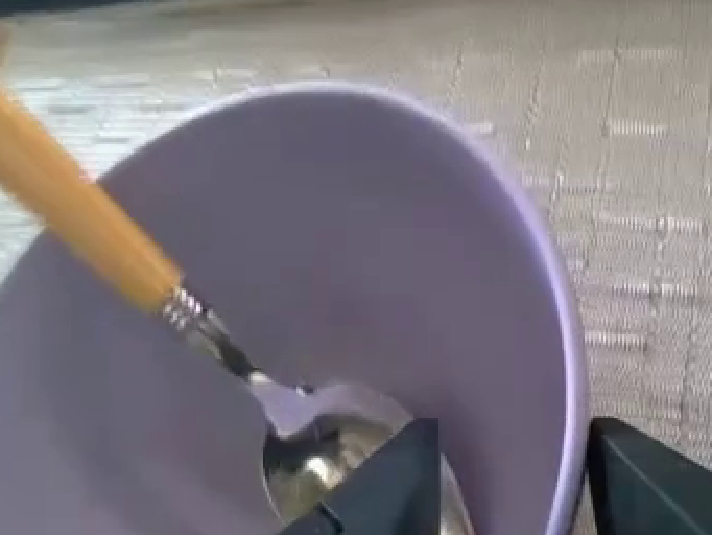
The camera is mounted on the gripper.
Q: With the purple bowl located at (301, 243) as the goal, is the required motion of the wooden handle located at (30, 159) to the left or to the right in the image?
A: right
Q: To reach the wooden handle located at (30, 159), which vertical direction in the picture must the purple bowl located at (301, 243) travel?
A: up
